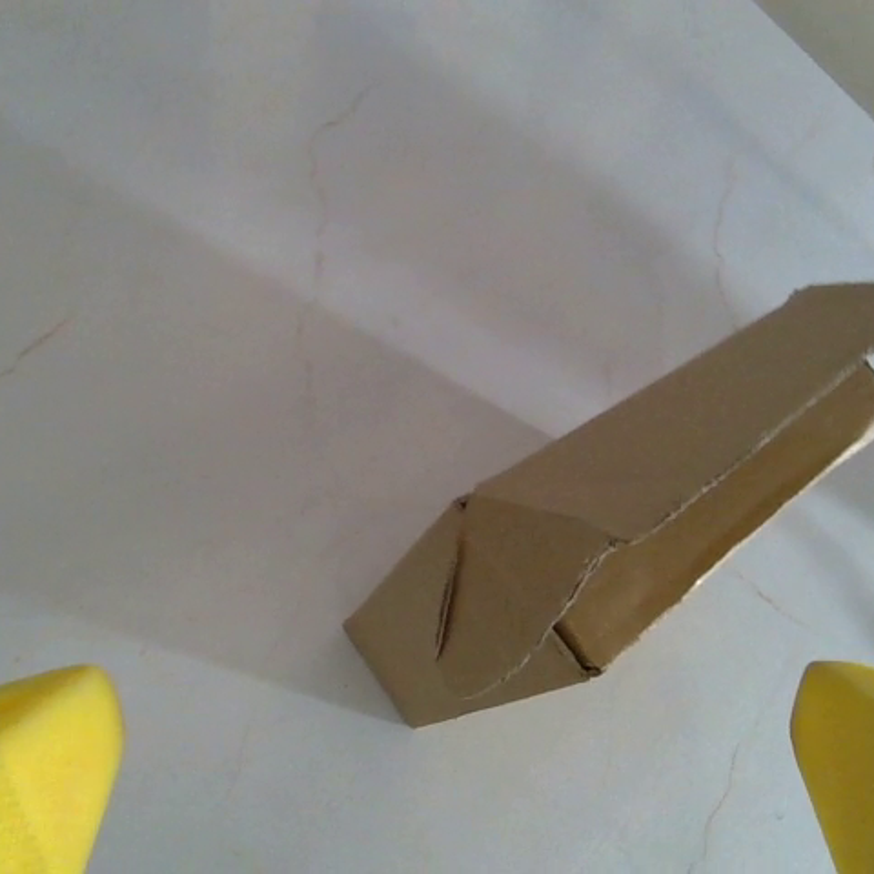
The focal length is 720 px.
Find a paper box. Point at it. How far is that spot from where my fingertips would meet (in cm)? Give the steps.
Where the fingertips would meet: at (455, 702), depth ≈ 9.4 cm
Paper box: at (545, 569), depth ≈ 13.9 cm
Forward = object depth − fingertip depth = 13.9 − 9.4 = 4.5 cm
Right of the fingertips ≈ 1.8 cm
Down from the fingertips ≈ -0.9 cm
Straight-line distance = √(forward² + right² + down²) = √(4.5² + 1.8² + (-0.9)²) = 4.9 cm
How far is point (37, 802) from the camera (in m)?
0.08
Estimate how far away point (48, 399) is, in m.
0.30
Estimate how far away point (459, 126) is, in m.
0.44
